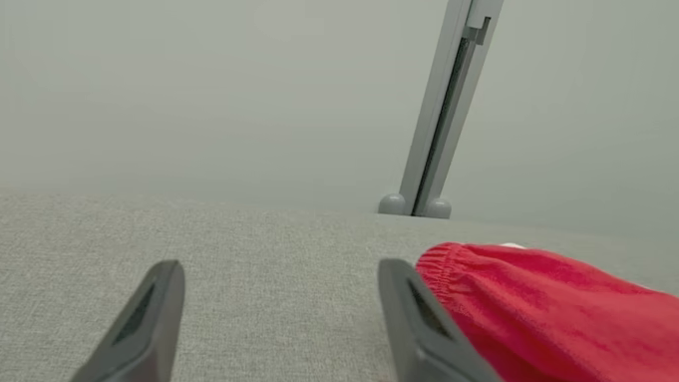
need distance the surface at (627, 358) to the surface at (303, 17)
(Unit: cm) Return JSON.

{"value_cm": 56.2}

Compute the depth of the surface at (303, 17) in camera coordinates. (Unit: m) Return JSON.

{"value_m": 0.647}

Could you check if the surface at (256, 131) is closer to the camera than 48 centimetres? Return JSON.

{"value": false}

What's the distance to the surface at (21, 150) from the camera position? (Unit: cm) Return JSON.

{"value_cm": 66.9}

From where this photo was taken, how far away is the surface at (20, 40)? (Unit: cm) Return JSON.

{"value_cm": 60.8}

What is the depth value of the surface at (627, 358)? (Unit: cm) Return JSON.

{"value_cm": 19.0}

